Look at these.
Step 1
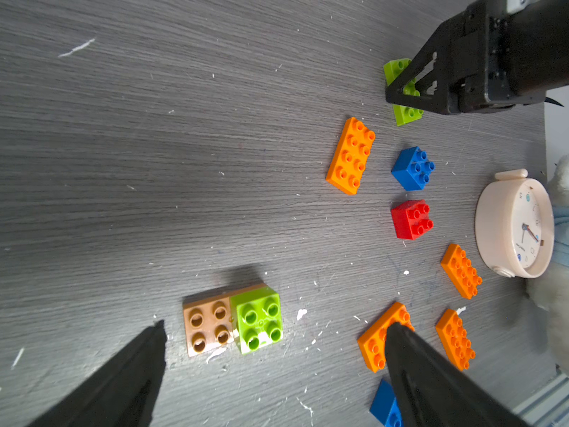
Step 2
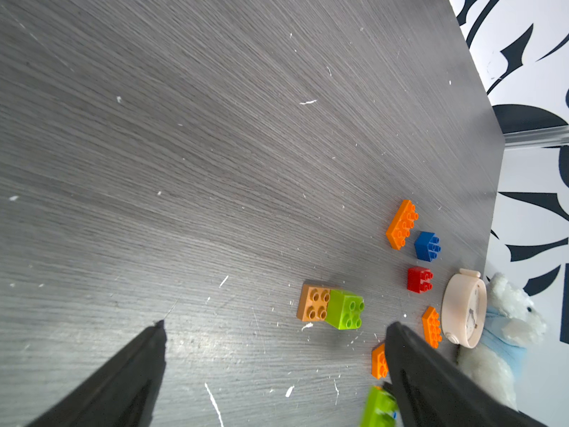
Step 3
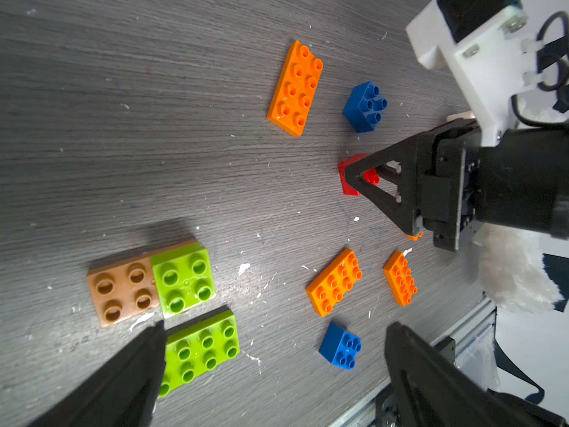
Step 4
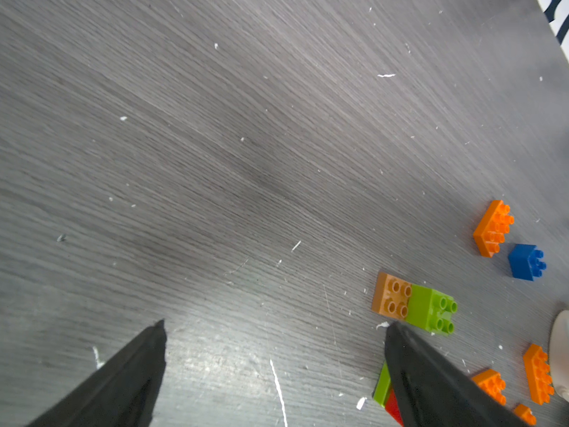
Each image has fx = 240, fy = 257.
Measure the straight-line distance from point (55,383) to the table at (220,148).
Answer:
About 142 mm
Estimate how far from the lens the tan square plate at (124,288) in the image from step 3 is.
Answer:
About 138 mm
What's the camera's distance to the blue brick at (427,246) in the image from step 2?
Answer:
About 382 mm
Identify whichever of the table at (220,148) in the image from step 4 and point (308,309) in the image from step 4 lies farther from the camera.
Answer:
Point (308,309) in the image from step 4
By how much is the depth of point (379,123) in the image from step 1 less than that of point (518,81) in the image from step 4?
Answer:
102 mm
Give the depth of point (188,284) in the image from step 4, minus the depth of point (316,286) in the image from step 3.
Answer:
-89 mm
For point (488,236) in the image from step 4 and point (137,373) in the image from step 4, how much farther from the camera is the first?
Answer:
About 208 mm
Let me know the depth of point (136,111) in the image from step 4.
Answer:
About 129 mm
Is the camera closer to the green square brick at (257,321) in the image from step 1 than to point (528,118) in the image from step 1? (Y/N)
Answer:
Y
